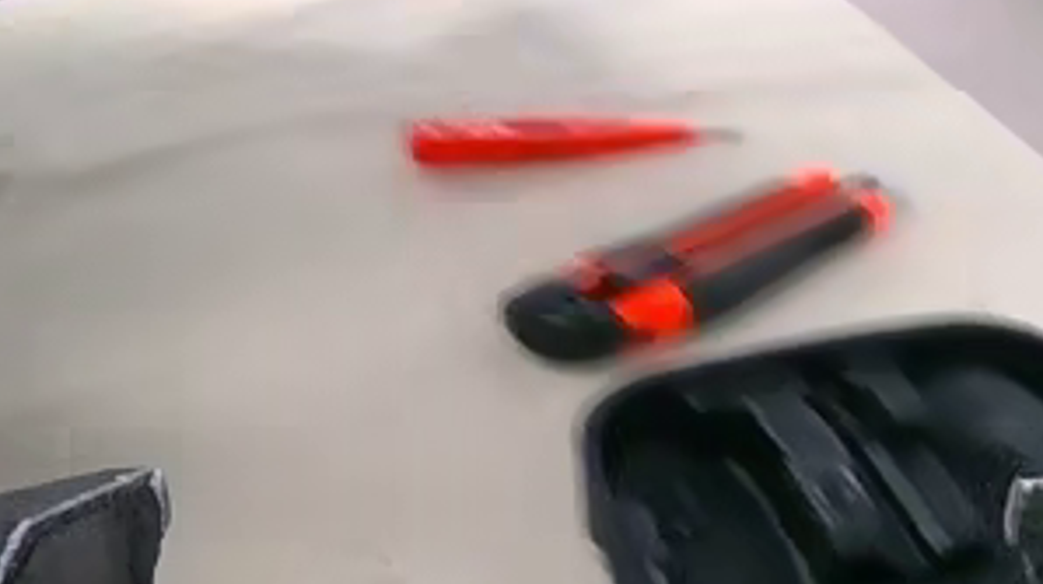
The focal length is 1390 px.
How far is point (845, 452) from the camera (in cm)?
32.6
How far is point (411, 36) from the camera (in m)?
0.542
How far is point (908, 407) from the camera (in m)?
0.337
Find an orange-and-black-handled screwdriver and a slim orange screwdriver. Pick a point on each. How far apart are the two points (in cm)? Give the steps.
Orange-and-black-handled screwdriver: at (652, 288), depth ~ 38.9 cm
Slim orange screwdriver: at (523, 141), depth ~ 45.8 cm
Difference across the image ~ 6.8 cm
Depth difference = 45.8 - 38.9 = 6.9 cm
Distance = sqrt(difference across the image**2 + depth difference**2) = sqrt(6.8**2 + 6.9**2) = 9.7 cm
